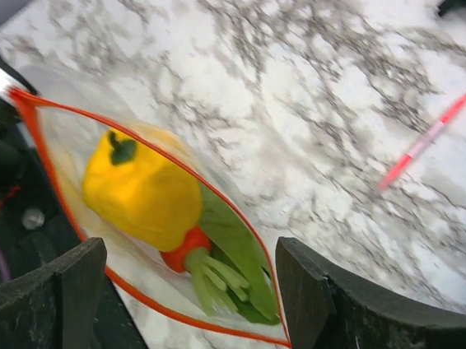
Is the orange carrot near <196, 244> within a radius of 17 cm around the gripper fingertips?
Yes.

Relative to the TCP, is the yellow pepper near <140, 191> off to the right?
No.

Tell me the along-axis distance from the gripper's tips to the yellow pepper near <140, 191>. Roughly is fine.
About 0.06 m.

